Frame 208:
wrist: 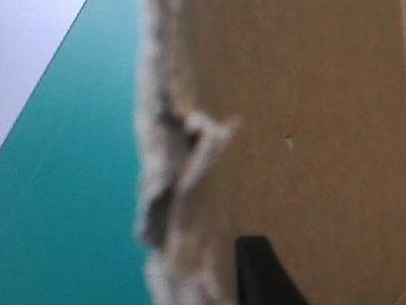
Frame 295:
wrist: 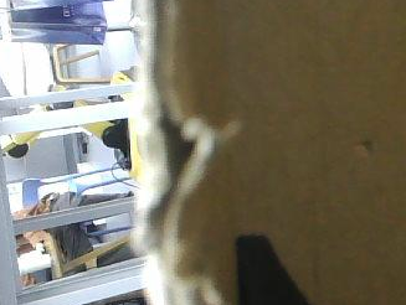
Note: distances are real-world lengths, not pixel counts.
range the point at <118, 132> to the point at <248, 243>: 3345mm.
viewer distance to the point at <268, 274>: 99mm.
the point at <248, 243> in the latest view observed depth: 114mm.
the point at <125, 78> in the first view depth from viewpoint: 546mm.
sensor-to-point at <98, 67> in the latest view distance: 3835mm.
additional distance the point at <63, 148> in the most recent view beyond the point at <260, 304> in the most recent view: 3843mm.
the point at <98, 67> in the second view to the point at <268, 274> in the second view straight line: 3834mm.
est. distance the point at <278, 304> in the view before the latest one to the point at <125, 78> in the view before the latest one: 471mm.
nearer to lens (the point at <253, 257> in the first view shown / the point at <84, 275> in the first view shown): The point at <253, 257> in the first view shown.
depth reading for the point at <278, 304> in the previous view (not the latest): 90mm.
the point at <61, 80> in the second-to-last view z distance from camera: 585mm.
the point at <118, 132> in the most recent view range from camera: 3422mm.
